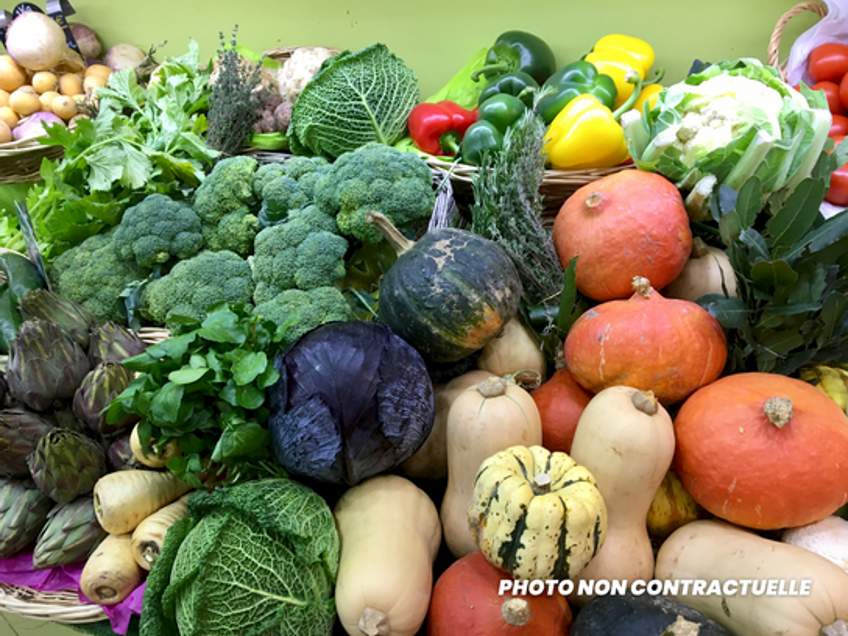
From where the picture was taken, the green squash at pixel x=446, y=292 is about 0.685 metres away.
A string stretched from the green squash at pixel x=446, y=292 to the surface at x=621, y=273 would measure 0.211 metres.
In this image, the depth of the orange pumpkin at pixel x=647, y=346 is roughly 0.631 metres.
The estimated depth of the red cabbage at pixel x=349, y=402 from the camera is 0.615 metres.
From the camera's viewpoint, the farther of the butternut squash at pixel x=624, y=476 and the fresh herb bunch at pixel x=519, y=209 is the fresh herb bunch.
